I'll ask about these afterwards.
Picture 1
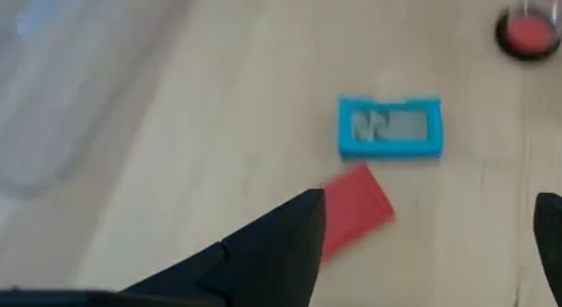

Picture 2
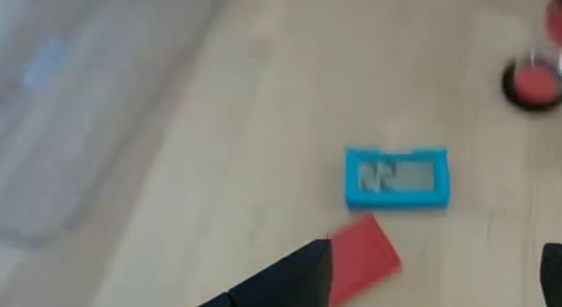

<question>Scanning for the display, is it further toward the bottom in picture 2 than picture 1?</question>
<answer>Yes.</answer>
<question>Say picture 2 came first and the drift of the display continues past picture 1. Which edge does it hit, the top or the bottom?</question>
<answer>The top.</answer>
